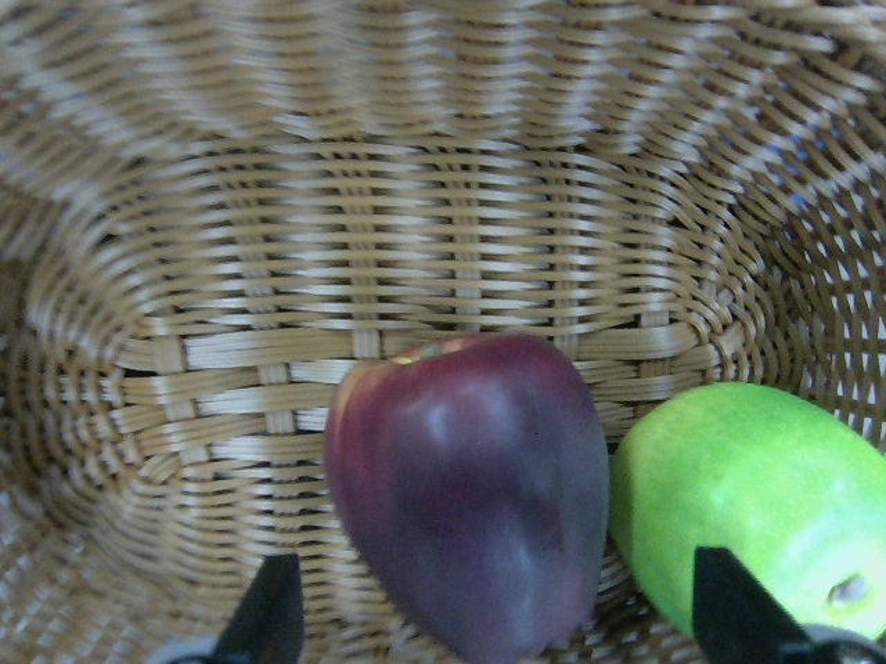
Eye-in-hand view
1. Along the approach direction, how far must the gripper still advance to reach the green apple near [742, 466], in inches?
0.7
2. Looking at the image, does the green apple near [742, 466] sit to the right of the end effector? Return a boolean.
true
